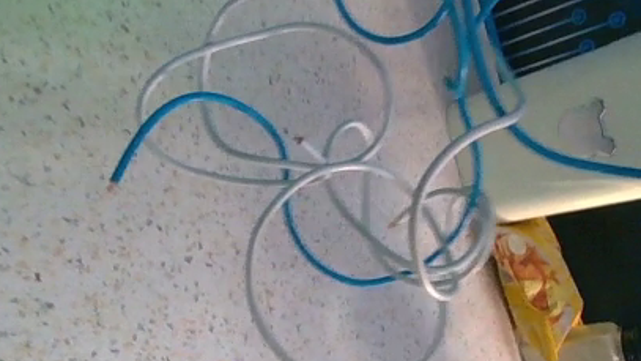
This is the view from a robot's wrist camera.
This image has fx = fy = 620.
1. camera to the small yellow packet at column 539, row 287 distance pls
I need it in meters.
~0.540 meters
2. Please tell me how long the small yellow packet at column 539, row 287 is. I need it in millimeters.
~116 millimeters
